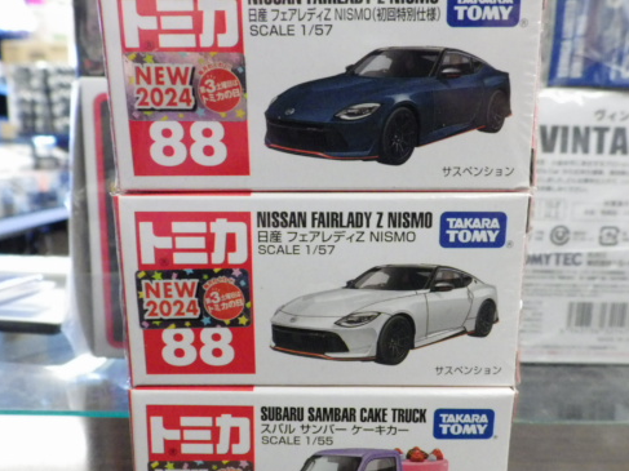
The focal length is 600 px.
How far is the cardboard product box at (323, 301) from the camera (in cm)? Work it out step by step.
Opposite edges: (120, 290), (522, 288)
True span ≈ 9.3 cm
Apparent span = √((522 − 120)² + (290 − 288)²) = 402 px
Depth = focal length × true span / apparent span = 600 × 9.3 / 402 = 13.9 cm
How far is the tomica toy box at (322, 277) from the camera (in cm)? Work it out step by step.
Opposite edges: (122, 289), (522, 289)
True span ≈ 9.3 cm
Apparent span = 522 − 122 = 400 px
Depth = focal length × true span / apparent span = 600 × 9.3 / 400 = 13.9 cm
